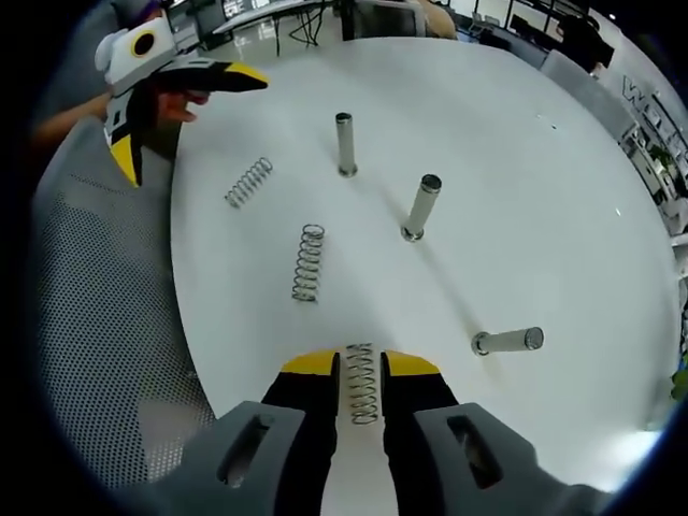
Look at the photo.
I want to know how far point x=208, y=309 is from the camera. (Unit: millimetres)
145 millimetres or so.

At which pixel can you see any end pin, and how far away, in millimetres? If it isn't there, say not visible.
x=507, y=341, 93 millimetres

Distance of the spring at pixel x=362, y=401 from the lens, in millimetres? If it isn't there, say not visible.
118 millimetres from the camera.

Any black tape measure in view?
no

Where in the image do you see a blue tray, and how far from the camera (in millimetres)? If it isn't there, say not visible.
not visible

